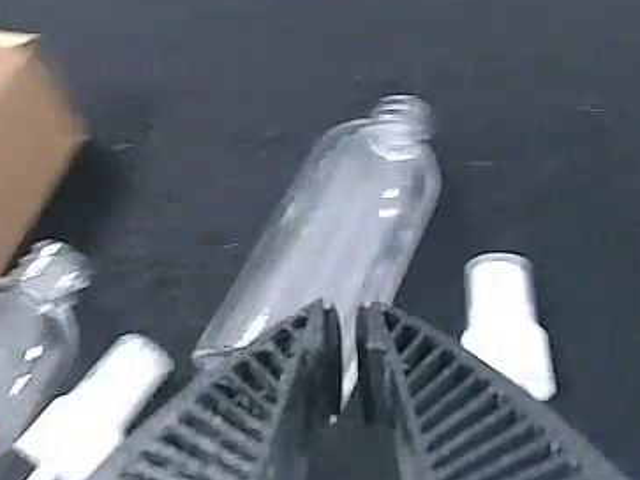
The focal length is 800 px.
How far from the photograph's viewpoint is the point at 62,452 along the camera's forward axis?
0.222m

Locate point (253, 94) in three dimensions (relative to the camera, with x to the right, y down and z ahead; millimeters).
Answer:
(-25, -55, 304)

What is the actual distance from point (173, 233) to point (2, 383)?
0.071m

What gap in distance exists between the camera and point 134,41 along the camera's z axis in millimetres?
333

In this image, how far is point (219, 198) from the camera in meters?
0.279

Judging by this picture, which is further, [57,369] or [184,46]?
[184,46]

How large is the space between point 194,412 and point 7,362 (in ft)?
0.461

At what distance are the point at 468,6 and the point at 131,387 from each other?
7.45 inches

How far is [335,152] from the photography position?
0.817ft

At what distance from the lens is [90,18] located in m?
0.347

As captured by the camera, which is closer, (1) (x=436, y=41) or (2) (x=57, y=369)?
(2) (x=57, y=369)

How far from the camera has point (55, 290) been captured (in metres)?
0.236

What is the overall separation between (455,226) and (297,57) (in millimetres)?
103

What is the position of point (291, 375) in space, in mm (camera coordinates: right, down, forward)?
(-4, 19, 115)

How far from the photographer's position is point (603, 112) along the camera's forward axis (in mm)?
267

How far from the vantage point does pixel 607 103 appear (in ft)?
0.881

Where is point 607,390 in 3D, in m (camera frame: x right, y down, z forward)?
(0.078, 0.041, 0.215)

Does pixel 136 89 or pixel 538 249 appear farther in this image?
pixel 136 89

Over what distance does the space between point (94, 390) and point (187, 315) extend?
37mm

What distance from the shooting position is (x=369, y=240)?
232 mm

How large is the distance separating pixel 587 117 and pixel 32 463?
20.2 cm
